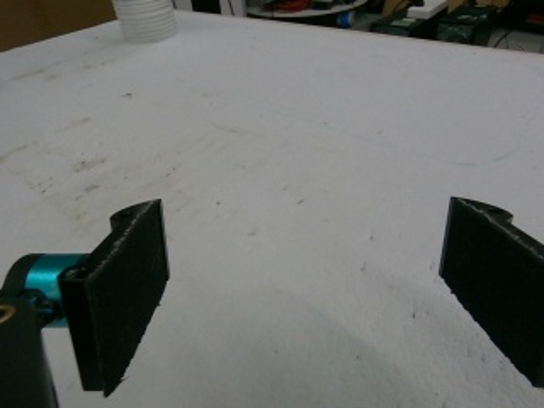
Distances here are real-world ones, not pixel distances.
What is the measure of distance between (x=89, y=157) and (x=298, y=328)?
192 mm

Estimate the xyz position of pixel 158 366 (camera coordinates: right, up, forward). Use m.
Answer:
(-0.041, -0.058, 0.131)

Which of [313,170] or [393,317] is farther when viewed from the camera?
[313,170]

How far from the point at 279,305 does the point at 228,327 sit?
0.022m

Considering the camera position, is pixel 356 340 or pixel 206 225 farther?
pixel 206 225

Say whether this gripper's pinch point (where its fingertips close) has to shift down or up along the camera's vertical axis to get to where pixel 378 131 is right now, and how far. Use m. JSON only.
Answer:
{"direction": "up", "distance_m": 0.054}

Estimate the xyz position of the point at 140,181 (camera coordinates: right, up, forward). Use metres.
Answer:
(-0.080, 0.014, 0.223)

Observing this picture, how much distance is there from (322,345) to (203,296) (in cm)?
5.2

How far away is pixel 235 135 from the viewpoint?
0.256 metres

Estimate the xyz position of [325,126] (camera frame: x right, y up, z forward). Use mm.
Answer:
(37, 53, 256)

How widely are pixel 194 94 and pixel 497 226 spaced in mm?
284

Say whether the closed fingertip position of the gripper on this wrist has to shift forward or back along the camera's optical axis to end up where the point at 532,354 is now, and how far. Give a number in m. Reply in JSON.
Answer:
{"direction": "back", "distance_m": 0.040}

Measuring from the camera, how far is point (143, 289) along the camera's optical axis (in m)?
0.086

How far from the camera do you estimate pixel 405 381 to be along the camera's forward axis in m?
0.121

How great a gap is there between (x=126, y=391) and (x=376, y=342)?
89mm

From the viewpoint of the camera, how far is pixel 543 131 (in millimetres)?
228

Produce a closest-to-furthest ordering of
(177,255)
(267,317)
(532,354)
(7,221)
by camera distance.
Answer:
(532,354), (267,317), (177,255), (7,221)

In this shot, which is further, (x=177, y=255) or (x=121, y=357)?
(x=177, y=255)

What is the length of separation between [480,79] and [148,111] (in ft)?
0.876

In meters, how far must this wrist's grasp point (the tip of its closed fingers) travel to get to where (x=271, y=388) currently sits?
0.056

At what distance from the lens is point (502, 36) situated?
1.958m

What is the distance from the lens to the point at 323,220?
0.603 feet

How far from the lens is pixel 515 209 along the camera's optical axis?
0.585 feet

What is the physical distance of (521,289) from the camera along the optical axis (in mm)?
75

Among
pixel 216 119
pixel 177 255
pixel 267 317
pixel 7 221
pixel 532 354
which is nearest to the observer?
pixel 532 354

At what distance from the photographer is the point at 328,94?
0.972ft

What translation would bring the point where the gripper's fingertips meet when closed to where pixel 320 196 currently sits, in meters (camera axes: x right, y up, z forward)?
(0.019, 0.010, 0.085)
